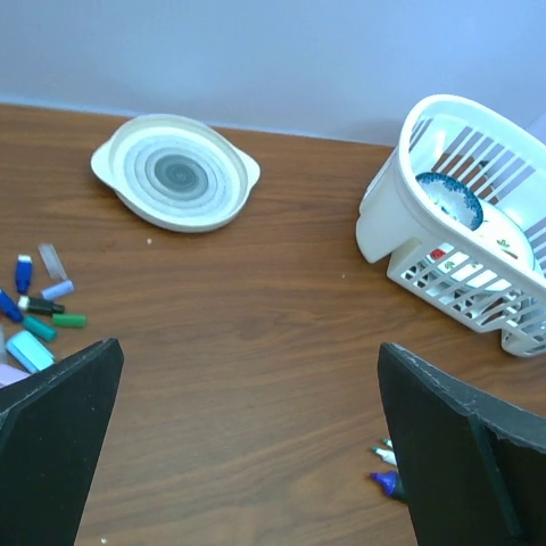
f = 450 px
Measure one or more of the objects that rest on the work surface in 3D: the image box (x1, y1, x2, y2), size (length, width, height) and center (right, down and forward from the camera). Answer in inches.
1. white plastic lid: [91, 115, 259, 232]; [7.1, 7.1, 1.0]; [-4.9, -5.1, 22.9] in

